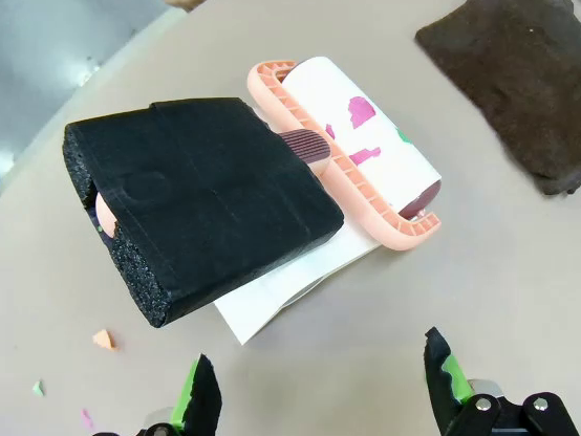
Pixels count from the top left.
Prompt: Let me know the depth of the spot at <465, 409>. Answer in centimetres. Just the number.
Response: 8.2

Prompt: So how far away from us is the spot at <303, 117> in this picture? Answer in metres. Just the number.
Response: 0.196

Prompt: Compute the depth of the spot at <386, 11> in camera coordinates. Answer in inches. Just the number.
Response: 10.8

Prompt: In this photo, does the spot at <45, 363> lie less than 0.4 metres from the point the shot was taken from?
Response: yes

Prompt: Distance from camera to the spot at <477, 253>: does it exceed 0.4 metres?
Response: no

